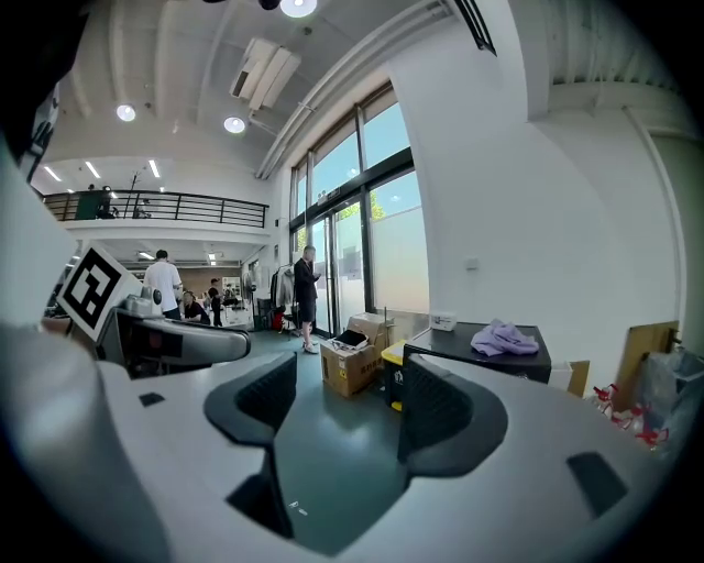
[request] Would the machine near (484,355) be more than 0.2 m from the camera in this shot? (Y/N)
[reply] Y
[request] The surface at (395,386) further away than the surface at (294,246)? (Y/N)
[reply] N
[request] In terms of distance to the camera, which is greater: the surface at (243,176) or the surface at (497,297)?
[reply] That would be the surface at (243,176).
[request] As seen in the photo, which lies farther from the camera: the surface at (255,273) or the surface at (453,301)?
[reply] The more distant is the surface at (255,273).
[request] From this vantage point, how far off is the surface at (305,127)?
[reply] 2.99 m, roughly.
